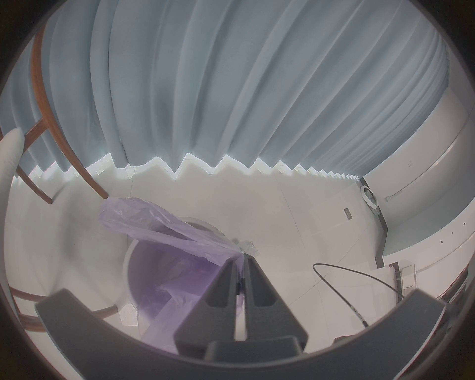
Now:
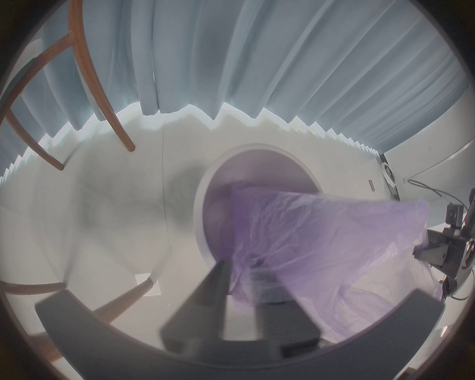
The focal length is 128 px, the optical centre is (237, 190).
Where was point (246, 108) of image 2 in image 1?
[206, 159]
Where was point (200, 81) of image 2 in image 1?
[160, 139]
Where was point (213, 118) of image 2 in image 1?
[174, 170]
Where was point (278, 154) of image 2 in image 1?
[193, 223]
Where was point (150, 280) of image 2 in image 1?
[115, 306]
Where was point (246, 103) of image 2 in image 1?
[205, 154]
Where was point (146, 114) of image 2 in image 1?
[118, 167]
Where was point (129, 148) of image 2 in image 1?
[103, 196]
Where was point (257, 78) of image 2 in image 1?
[210, 133]
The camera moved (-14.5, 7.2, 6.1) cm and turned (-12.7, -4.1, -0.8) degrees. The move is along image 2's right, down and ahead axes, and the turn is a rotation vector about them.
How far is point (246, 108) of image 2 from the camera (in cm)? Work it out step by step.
Match in image 1: (206, 159)
Lens distortion: too large to triangulate
Estimated depth ~ 50.0 cm
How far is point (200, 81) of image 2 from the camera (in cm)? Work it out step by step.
Match in image 1: (160, 139)
Lens distortion: too large to triangulate
Estimated depth ~ 34.5 cm
